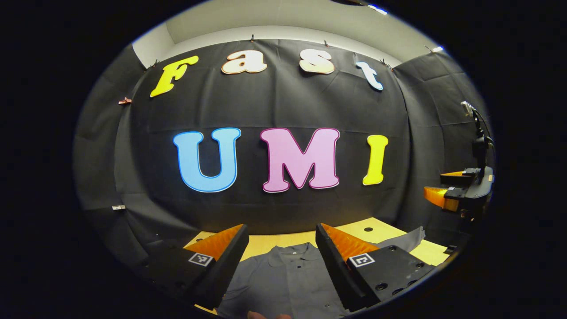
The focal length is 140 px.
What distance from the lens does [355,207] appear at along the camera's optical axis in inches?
25.66

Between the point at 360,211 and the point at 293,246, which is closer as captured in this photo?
the point at 293,246

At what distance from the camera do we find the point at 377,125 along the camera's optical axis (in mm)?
614

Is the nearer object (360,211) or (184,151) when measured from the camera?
(184,151)

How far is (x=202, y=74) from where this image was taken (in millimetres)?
520

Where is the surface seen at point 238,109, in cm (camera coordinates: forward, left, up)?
(56.0, 18.9, 26.4)

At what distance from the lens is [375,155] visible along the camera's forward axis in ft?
2.04

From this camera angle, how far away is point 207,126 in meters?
0.55

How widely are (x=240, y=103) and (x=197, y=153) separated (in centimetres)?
32.3

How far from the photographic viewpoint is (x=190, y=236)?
1.998 feet

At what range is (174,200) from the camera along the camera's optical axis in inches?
22.41

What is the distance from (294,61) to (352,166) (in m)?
0.68

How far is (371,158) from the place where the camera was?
62.3 cm

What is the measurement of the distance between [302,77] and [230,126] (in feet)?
1.45

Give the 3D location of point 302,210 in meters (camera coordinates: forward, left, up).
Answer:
(0.658, -0.099, -0.268)

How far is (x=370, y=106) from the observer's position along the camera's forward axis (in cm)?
60.8

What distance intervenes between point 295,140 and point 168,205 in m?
0.78

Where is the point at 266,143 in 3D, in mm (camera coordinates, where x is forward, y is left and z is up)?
(584, 66, 90)

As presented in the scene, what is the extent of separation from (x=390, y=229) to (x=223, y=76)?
4.125 ft

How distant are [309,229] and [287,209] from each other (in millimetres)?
192
